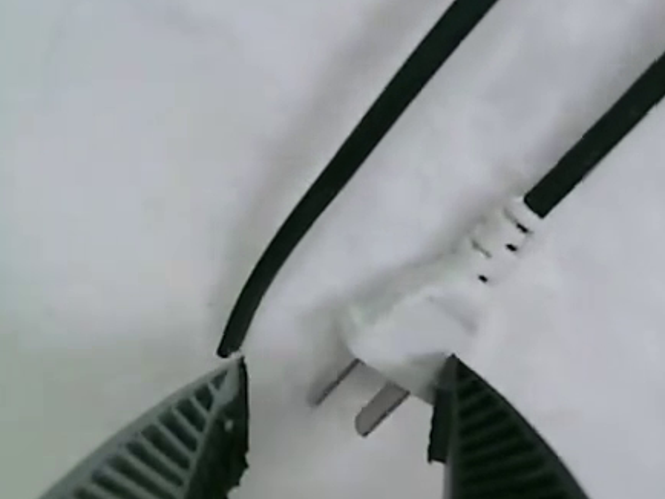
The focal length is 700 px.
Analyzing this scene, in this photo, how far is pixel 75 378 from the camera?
0.15m

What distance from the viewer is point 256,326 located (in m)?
0.14

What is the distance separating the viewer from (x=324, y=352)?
0.14 m

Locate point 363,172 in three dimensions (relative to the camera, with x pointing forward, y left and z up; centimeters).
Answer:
(12.7, -0.6, 1.4)

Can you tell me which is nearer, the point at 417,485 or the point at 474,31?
the point at 474,31

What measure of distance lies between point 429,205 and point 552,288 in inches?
1.14

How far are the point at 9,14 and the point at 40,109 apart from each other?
0.67 inches

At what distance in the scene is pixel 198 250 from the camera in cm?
13.6

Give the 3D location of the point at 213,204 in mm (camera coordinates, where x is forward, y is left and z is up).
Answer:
(132, 23, 9)

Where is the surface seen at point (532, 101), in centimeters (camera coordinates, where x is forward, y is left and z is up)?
(12.1, -3.3, 2.5)

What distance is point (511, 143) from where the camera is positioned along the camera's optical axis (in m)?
0.12

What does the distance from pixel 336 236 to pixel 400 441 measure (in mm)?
52

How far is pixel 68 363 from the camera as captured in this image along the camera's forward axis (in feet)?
0.49

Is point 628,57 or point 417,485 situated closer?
point 628,57

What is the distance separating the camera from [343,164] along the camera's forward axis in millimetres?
125

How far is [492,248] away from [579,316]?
2.4 cm

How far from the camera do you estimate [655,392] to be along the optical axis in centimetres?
14.6

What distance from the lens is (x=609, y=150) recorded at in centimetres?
12.1

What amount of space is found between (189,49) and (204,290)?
0.157 ft
